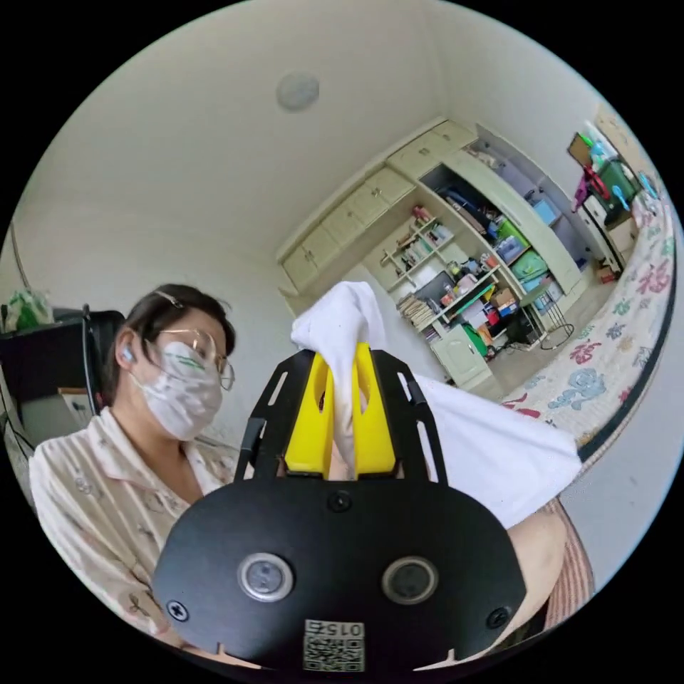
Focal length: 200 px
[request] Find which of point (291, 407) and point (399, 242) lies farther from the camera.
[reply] Point (399, 242).
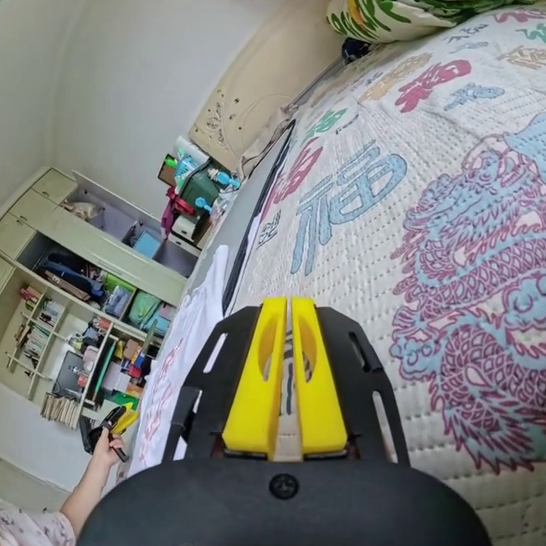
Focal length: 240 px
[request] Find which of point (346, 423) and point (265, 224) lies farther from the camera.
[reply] Point (265, 224).
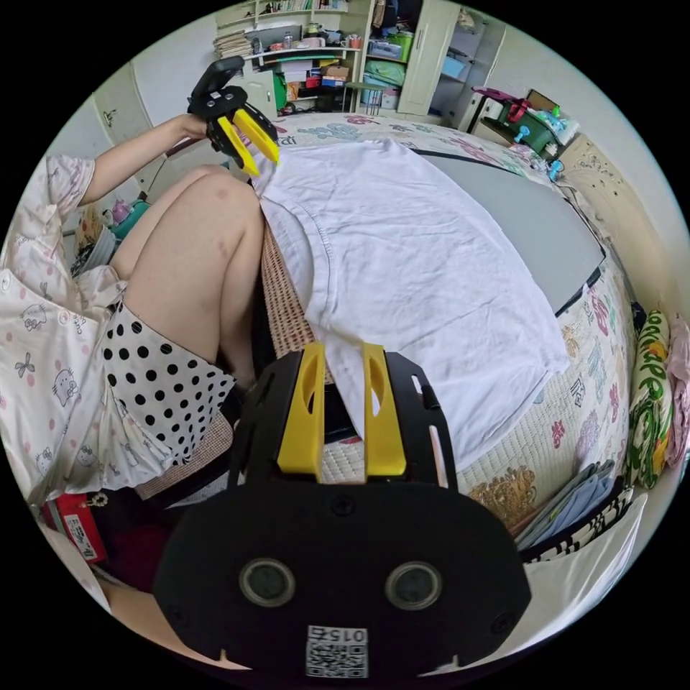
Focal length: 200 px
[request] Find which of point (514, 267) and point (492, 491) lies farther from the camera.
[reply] Point (514, 267).
